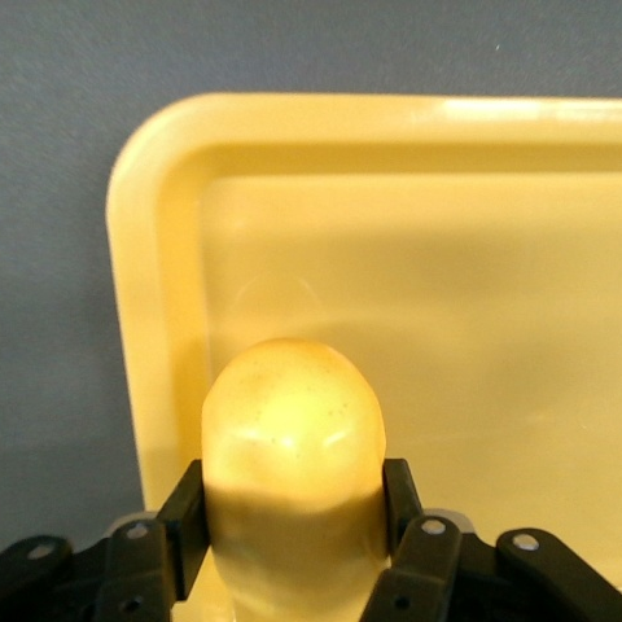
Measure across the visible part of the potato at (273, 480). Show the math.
Real size ≈ 5.0 cm
Edges: (204, 481), (381, 479)
Size in the image = sqrt((381 - 204)^2 + (481 - 479)^2) = 177 px
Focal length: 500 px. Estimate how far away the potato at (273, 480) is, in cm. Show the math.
Distance = focal length * real size / size in the image = 500 * 5.0 / 177 = 14.1 cm
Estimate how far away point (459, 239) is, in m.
0.199
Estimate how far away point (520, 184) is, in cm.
19.7
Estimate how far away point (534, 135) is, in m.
0.169
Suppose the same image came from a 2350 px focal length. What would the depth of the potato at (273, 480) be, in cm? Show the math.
Distance = focal length * real size / size in the image = 2350 * 5.0 / 177 = 66.4 cm
